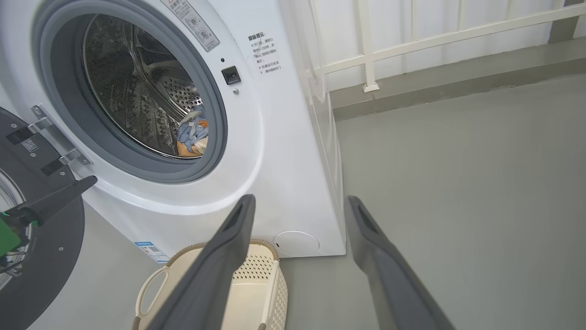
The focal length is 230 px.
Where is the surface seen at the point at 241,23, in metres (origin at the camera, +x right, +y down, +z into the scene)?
(-0.059, -0.162, 0.254)

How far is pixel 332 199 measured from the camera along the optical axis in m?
0.410

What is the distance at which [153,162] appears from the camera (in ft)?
1.541

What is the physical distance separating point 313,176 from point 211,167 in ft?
0.629

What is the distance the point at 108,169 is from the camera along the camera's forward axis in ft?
1.485

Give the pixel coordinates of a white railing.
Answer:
[412,46]

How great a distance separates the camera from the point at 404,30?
93.5cm

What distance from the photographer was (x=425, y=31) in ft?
3.064

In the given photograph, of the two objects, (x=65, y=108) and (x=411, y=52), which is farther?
(x=411, y=52)

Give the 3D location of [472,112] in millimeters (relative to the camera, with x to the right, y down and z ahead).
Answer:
(658, -193, 808)

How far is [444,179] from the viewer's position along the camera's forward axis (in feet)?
1.940

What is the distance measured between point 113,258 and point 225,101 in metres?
0.785

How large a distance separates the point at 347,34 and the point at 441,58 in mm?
459

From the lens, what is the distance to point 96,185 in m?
0.463

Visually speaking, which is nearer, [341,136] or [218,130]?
[218,130]

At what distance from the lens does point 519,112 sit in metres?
0.719

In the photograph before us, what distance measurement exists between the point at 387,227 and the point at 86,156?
2.157 ft

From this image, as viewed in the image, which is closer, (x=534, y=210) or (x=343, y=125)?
(x=534, y=210)

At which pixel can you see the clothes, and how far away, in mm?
(192, 135), 516 mm
